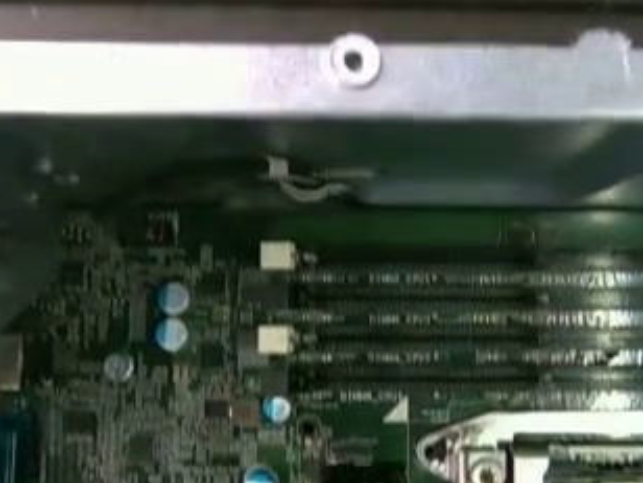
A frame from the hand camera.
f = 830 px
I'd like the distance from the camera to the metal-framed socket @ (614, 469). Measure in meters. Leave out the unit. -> 0.218
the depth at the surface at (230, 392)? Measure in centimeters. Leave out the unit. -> 22.0
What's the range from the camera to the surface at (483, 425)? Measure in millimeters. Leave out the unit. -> 221
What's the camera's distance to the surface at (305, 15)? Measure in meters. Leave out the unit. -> 0.073
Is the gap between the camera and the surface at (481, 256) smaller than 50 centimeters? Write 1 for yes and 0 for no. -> 1
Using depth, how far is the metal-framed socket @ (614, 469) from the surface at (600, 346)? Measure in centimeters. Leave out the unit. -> 3.1
